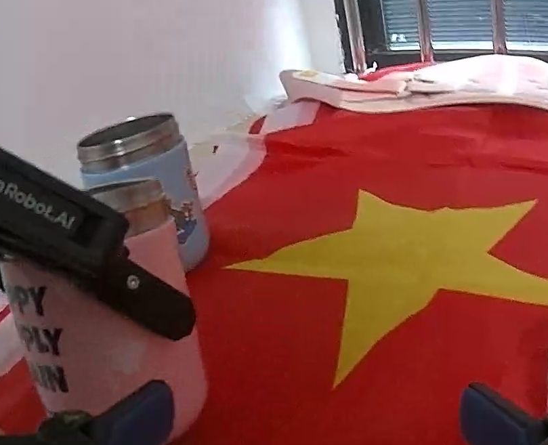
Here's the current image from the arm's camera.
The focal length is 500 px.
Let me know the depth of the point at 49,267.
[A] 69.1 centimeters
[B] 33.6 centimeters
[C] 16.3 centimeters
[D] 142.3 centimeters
C
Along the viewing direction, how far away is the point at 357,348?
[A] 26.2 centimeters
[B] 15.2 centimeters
A
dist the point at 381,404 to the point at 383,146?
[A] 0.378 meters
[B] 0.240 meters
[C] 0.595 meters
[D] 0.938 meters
A
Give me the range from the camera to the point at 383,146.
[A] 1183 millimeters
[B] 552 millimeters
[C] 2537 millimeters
B
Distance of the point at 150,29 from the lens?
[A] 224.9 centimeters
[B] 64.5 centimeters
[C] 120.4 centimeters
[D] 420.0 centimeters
B
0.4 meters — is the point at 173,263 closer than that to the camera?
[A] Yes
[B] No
A
